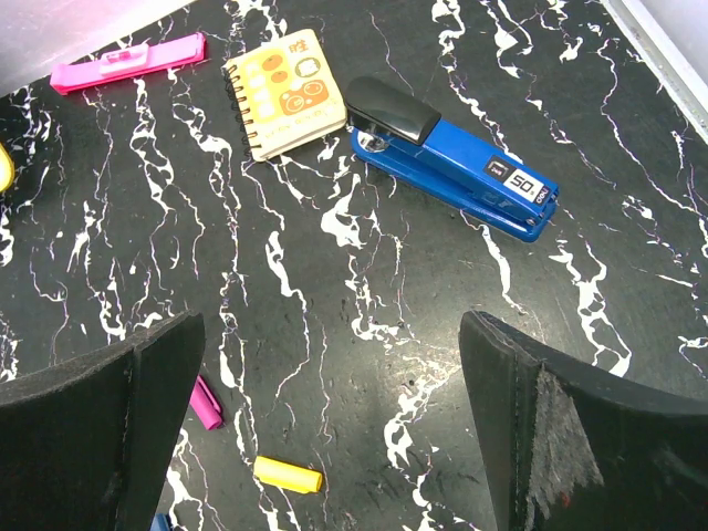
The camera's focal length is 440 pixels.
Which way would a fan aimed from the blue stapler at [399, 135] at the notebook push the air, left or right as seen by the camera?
Left
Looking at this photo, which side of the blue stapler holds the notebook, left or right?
Left
